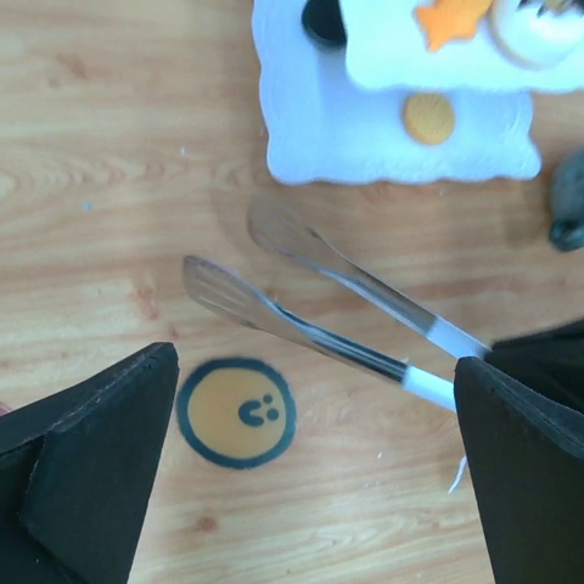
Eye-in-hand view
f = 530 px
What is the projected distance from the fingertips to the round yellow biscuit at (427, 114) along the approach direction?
328 millimeters
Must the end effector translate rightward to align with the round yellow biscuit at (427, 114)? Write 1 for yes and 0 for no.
1
